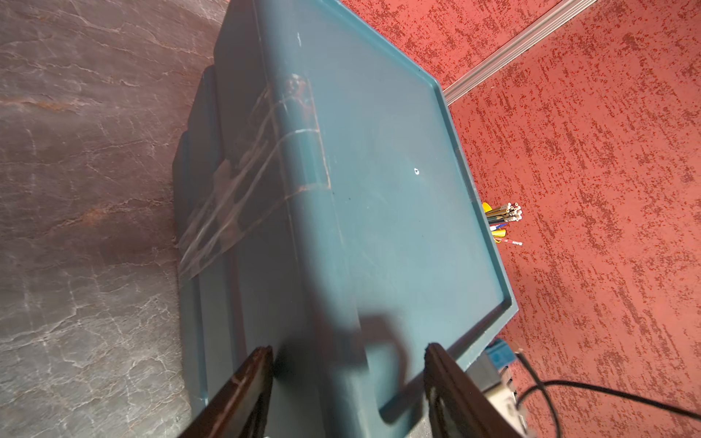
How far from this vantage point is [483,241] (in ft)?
0.656

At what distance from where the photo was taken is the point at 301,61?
108mm

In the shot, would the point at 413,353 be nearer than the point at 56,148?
Yes

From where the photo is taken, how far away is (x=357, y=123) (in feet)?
0.427

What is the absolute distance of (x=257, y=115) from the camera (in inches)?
4.31

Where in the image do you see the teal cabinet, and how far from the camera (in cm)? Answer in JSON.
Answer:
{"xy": [378, 190], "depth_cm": 12.5}

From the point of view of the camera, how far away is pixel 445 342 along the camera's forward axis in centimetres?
12.2

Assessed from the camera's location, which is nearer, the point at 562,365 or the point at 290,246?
the point at 290,246

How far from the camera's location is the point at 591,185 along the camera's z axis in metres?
0.555

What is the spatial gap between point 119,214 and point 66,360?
0.112m

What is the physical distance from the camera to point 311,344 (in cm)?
7.8

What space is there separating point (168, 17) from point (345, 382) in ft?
1.468

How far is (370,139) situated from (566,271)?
0.693 metres

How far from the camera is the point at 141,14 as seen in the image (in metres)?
0.298

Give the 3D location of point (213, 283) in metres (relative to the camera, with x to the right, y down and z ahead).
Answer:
(-0.084, 0.039, 0.154)

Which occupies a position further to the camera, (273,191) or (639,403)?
(639,403)

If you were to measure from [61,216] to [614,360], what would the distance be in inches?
35.84

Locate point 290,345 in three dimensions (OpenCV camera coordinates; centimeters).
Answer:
(-2.0, 4.3, 8.7)
